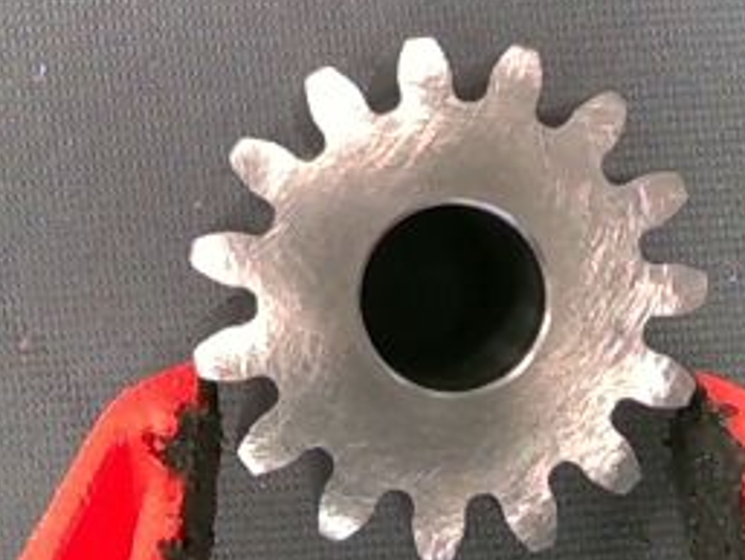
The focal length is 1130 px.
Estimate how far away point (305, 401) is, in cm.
9.7
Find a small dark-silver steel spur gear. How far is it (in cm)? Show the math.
Pixel: (447, 297)
Opposite edges: (422, 557), (465, 101)
Size in pixels = sqrt((465 - 422)**2 + (557 - 101)**2) = 458 px
Actual size ~ 4.0 cm
Depth = focal length * actual size / size in pixels = 1130 * 4.0 / 458 = 9.9 cm
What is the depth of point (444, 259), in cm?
10.1
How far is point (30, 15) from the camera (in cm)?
10.8
